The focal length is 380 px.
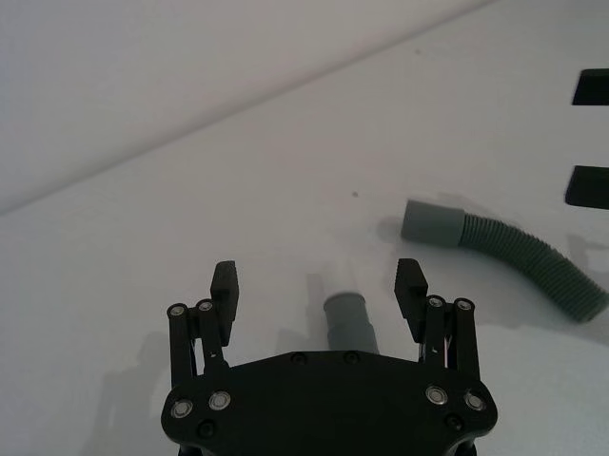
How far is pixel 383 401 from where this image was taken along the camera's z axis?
0.331ft

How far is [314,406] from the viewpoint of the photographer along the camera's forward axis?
10.0 centimetres

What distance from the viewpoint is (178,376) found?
121 mm

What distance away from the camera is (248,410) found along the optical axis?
0.328 ft

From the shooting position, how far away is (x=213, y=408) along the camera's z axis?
10.1 cm

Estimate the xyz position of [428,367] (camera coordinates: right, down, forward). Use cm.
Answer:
(3.6, 4.3, 11.1)

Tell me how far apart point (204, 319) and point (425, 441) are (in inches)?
3.44

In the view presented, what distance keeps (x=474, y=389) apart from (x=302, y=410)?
4.9cm

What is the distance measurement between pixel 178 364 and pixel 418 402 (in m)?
0.077

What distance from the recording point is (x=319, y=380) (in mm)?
106

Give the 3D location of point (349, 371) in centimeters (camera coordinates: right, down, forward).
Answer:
(1.3, 4.3, 10.8)

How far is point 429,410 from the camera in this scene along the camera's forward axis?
98 millimetres

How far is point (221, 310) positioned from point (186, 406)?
51mm

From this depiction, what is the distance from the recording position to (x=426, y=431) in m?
0.093

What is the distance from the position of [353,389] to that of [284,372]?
0.80 inches

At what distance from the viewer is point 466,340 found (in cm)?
13.1

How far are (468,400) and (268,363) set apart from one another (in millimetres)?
57

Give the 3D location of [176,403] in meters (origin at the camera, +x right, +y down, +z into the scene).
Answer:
(-0.036, 0.050, 0.102)
